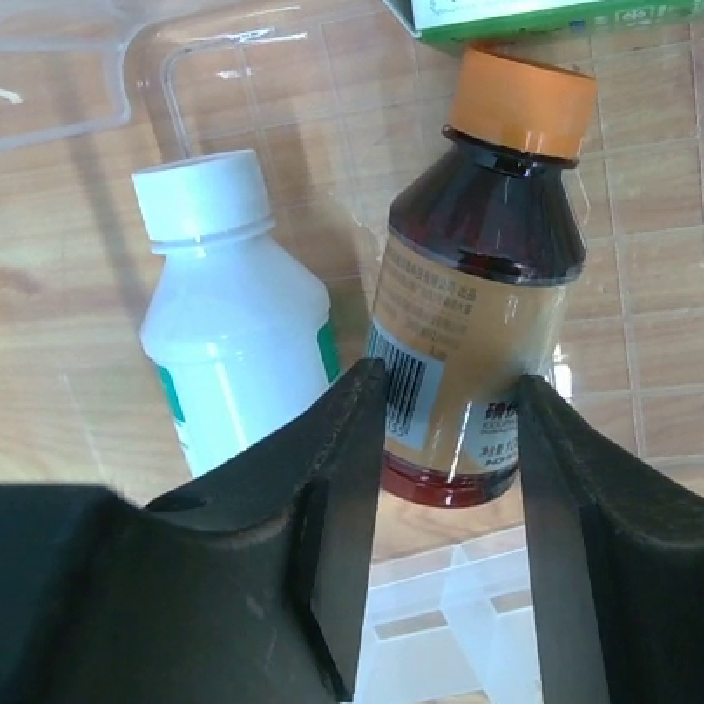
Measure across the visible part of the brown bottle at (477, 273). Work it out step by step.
True size ≈ 9.2 cm
Edge pixels: (422, 503), (529, 63)
Size in pixels = sqrt((529 - 422)^2 + (503 - 63)^2) = 453 px
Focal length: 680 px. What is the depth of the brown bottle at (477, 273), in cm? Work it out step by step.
Depth = focal length * true size / size in pixels = 680 * 9.2 / 453 = 13.8 cm
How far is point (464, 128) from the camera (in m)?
0.129
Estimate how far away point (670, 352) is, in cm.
18.1
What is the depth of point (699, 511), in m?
0.075
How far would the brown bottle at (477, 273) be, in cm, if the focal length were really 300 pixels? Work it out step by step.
Depth = focal length * true size / size in pixels = 300 * 9.2 / 453 = 6.1 cm
